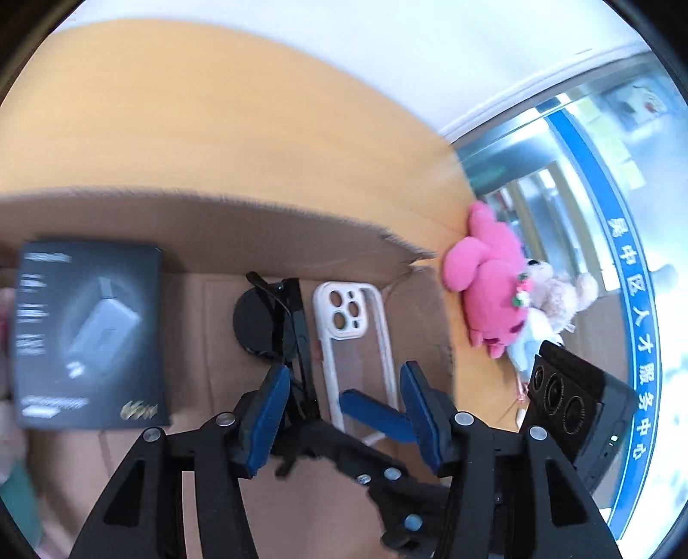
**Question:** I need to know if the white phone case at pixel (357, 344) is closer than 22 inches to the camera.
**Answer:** yes

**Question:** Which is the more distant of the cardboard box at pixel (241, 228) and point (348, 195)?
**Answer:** It's point (348, 195).

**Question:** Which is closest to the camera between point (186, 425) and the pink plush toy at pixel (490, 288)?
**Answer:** That's point (186, 425).

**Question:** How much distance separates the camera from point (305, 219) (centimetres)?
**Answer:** 15.0 centimetres.

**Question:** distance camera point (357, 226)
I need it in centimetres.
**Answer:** The camera is 17.2 centimetres from point (357, 226).

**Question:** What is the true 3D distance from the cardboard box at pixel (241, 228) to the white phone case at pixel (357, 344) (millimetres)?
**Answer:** That's roughly 142 millimetres.

